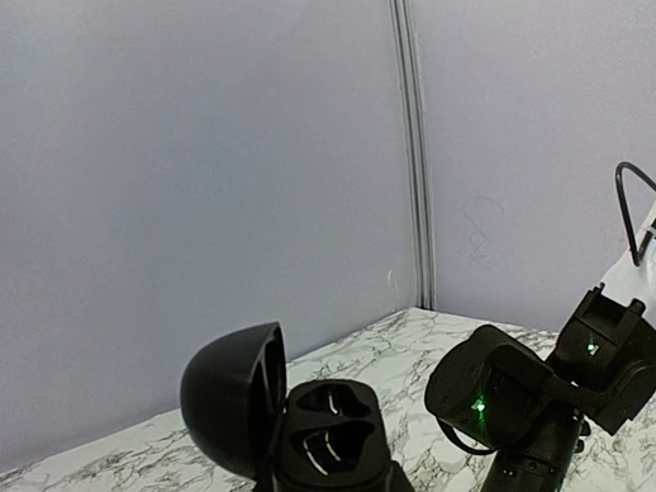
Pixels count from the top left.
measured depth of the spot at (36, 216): 47.0 centimetres
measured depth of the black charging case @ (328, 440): 7.6 centimetres
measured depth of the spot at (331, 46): 77.5 centimetres
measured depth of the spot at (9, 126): 43.5 centimetres
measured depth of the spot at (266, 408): 7.6 centimetres
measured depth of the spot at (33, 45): 44.0 centimetres
